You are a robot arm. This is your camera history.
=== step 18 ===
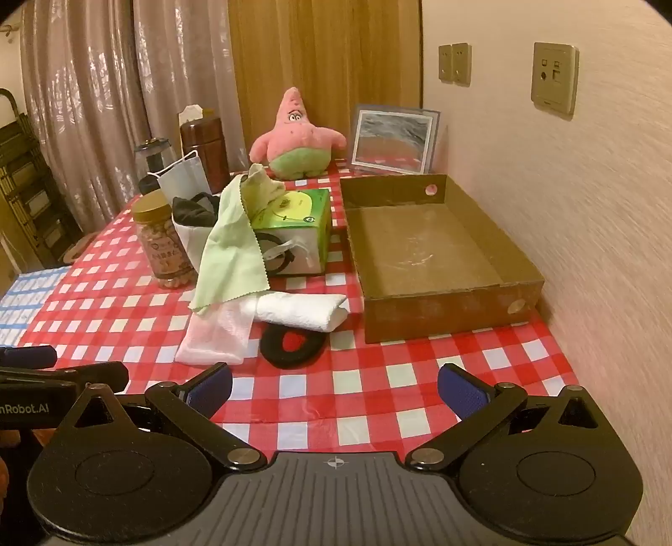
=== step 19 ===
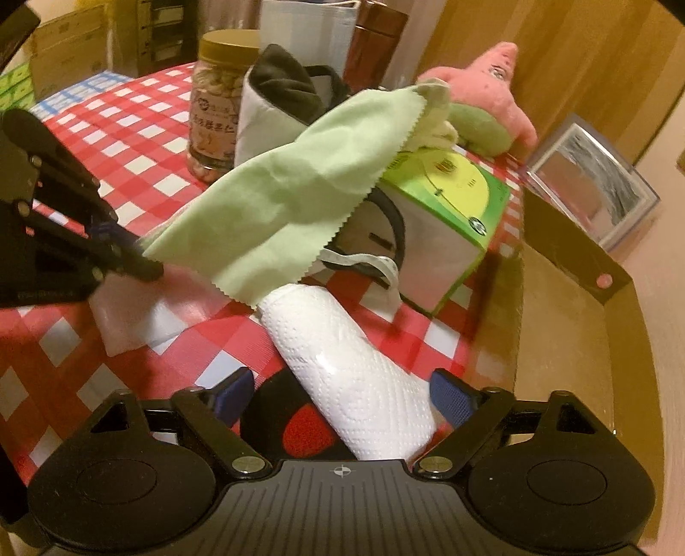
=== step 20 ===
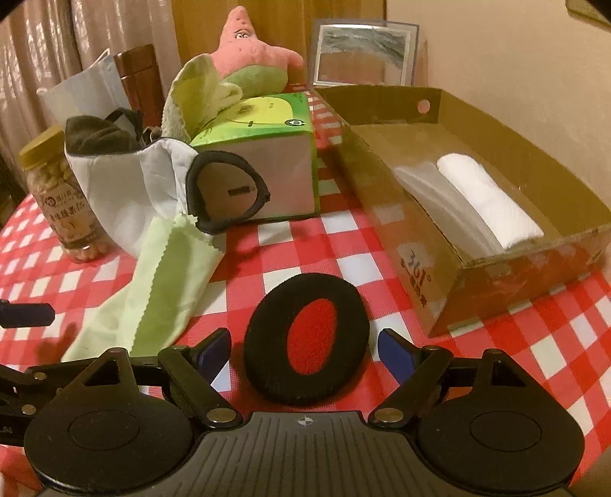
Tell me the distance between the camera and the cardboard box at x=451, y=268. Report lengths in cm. 12.5
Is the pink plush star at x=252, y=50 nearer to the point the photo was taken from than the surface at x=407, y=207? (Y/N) N
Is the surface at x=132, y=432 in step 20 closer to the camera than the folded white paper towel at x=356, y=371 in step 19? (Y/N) Y
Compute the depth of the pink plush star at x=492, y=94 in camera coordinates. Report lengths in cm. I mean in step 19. 40.9
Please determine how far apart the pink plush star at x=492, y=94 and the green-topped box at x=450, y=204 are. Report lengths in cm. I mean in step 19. 39.4
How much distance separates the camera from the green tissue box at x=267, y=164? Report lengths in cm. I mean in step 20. 20.4
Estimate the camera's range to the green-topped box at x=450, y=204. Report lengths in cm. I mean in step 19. 19.1
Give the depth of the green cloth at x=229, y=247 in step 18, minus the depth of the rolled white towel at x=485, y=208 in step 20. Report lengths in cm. 17.5
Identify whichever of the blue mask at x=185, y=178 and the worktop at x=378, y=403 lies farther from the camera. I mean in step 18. blue mask
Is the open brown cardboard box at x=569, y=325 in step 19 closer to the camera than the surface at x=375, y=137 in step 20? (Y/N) Y
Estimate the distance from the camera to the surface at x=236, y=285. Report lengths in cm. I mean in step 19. 18.8
